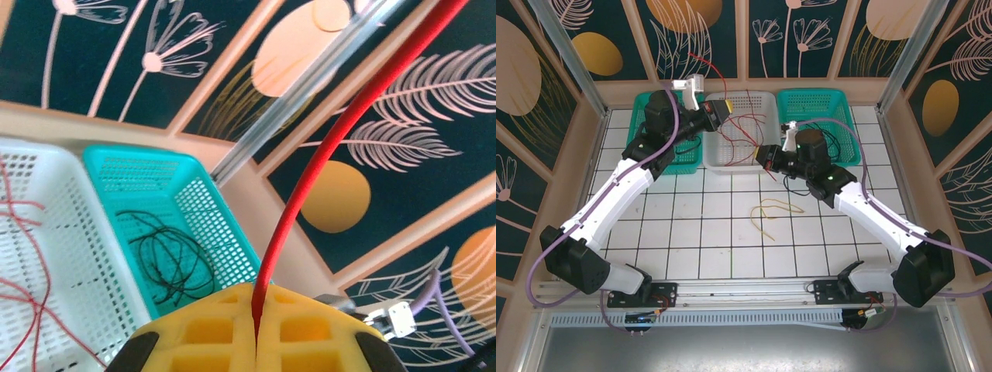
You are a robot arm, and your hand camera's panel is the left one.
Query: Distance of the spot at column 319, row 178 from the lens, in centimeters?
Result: Roughly 77.1 cm from the viewpoint.
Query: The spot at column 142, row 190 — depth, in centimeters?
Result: It's 64.1 cm away.
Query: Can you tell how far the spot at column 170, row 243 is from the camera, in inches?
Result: Looks like 23.8 in.
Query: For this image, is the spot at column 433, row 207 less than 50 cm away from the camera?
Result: No.
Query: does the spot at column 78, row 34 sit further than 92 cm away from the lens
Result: No.
